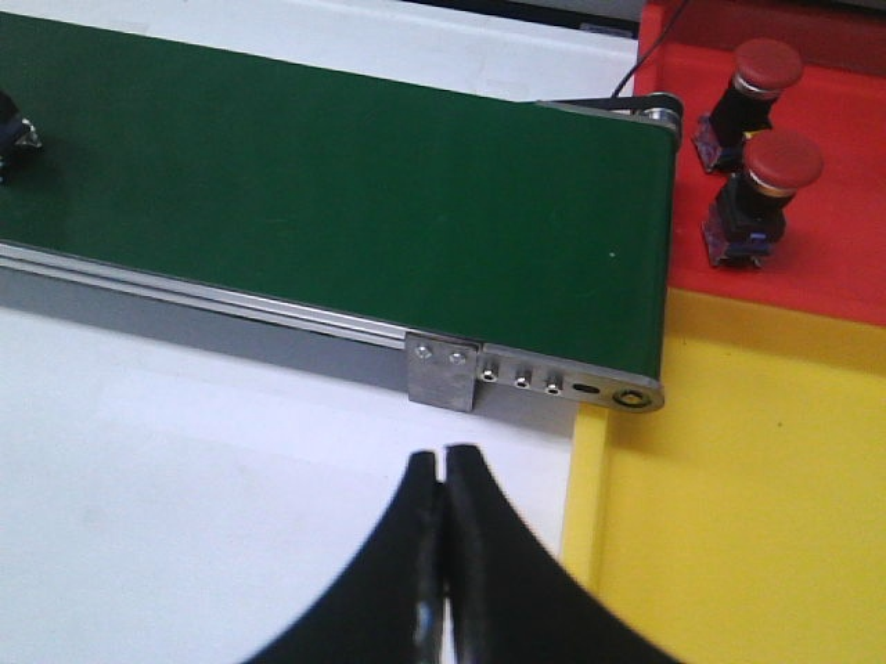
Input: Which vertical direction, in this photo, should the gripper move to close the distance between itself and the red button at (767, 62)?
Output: up
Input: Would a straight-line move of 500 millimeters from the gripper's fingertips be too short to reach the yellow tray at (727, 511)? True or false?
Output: False
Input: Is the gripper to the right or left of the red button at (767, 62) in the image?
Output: left
